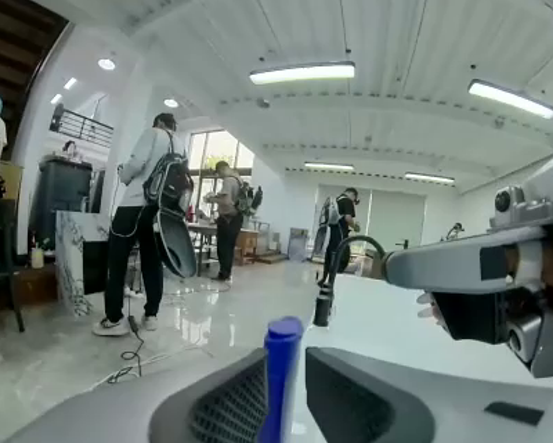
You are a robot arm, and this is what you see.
The photo places the surface at (x=353, y=93) at a depth of 8.7 ft.
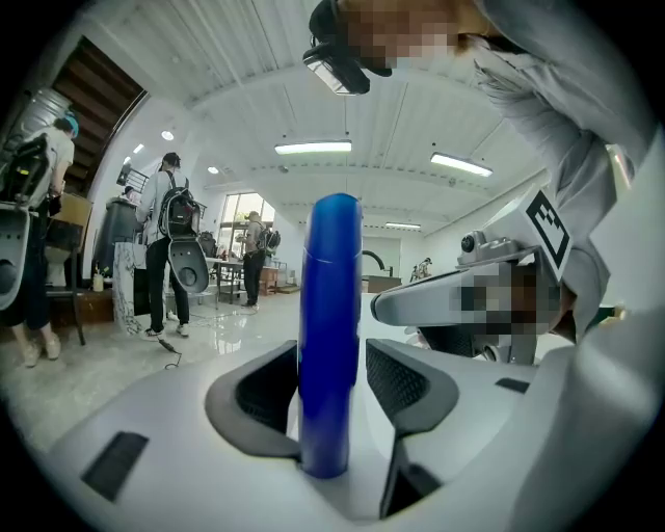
The photo places the surface at (x=297, y=185) at a depth of 11.9 ft.
